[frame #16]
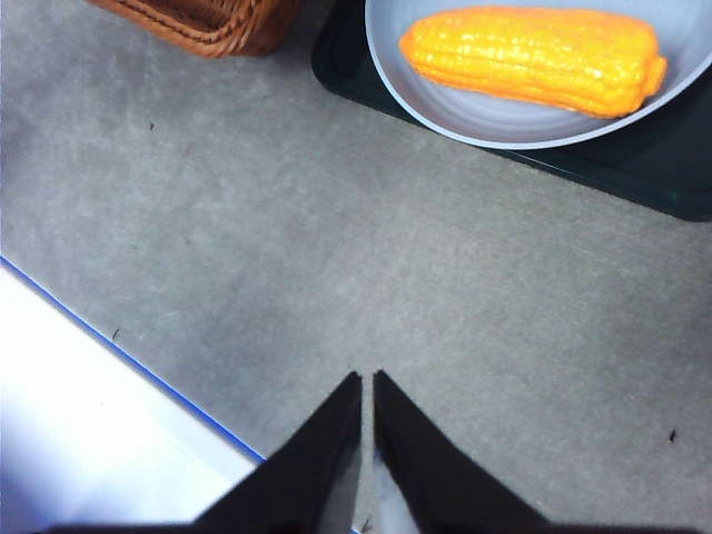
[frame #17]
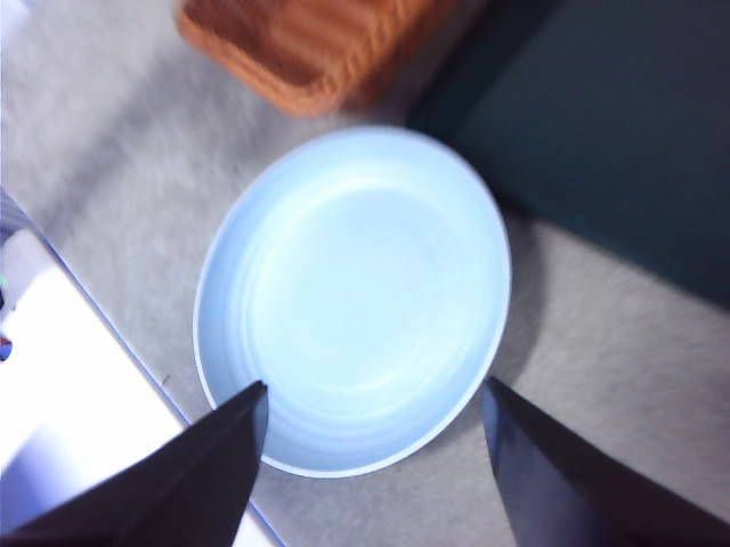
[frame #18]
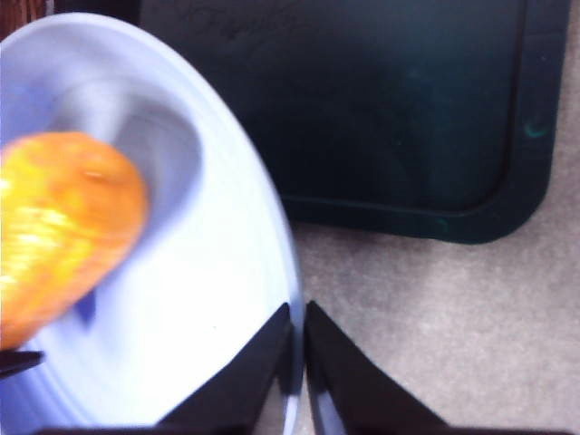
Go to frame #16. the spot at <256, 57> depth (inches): 14.6
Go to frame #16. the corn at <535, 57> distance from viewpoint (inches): 9.7
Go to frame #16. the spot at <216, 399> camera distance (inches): 12.8
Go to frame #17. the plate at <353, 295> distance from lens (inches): 12.3
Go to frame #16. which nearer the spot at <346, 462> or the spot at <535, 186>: spot at <346, 462>
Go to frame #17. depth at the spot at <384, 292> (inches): 11.9
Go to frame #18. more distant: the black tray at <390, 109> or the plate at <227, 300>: black tray
